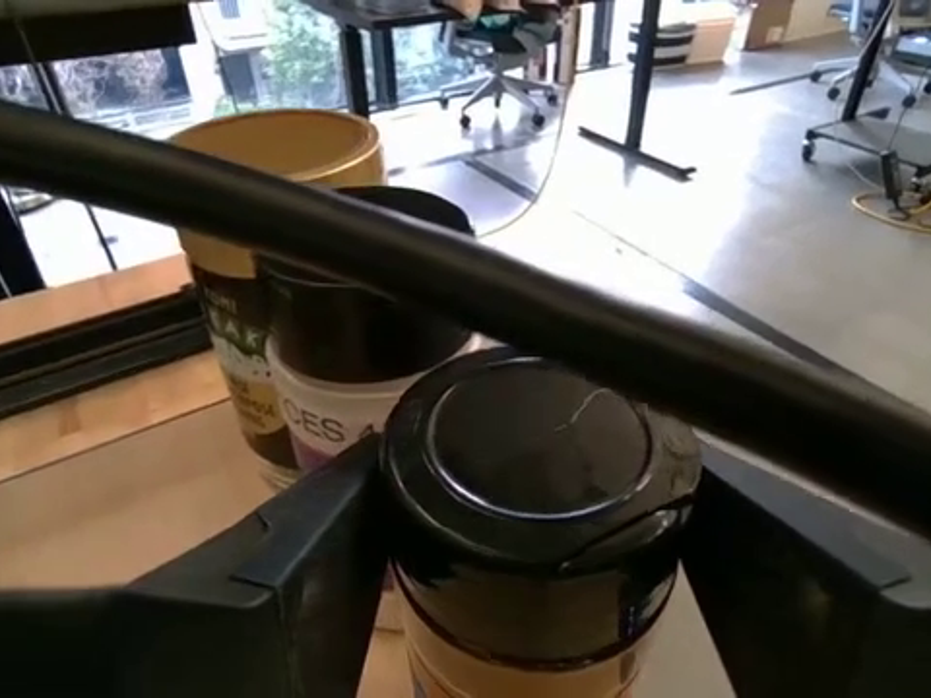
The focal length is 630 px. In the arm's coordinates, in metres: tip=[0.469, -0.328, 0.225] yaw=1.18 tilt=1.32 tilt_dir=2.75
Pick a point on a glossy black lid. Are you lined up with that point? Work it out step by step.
Glossy black lid: at (534, 466)
Where the gripper would land, going straight down: (533, 459)
Error right in the picture ≈ -0.001 m
Error up in the picture ≈ -0.018 m
Picture right, in the arm's axes = (cos(yaw), sin(yaw)) = (cos(1.18), sin(1.18)) = (0.381, 0.925)
Picture up, in the arm's axes = (-sin(yaw), cos(yaw)) = (-0.925, 0.381)
Move = error right × picture right + error up × picture up = -0.001 × (0.381, 0.925) + (-0.018) × (-0.925, 0.381) = (0.016, -0.008) m
Target = tip + move = (0.469, -0.328) + (0.016, -0.008) = (0.485, -0.336) m
Length of the move = √(0.016² + (-0.008)²) = 0.018 m
Lined up (within 0.02 m)? 0.018 < 0.02, so yes
